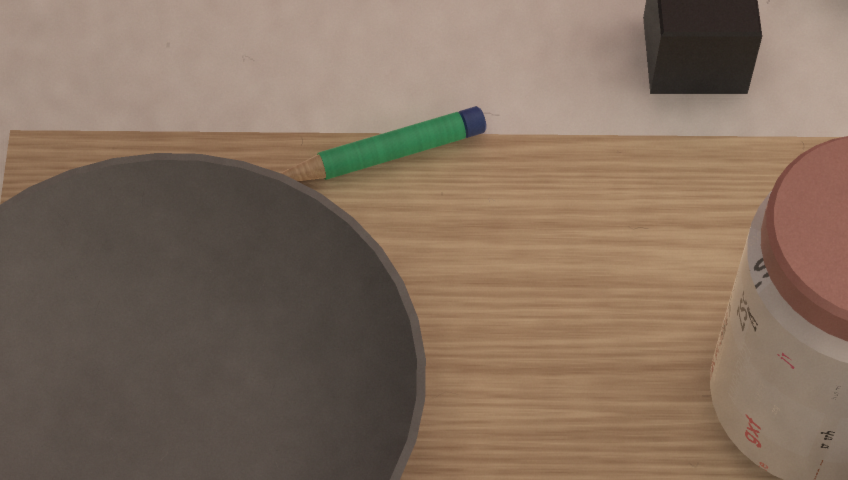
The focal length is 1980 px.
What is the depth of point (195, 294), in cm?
71.7
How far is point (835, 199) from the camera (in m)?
0.616
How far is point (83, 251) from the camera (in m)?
0.711
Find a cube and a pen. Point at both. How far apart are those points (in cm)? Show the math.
Cube: pixel (701, 45), depth ≈ 75.1 cm
Pen: pixel (391, 145), depth ≈ 74.9 cm
Gap across the image ≈ 12.3 cm
Depth gap = 75.1 - 74.9 = 0.2 cm
Straight-line distance = √(gap across the image² + depth gap²) = √(12.3² + 0.2²) = 12.3 cm
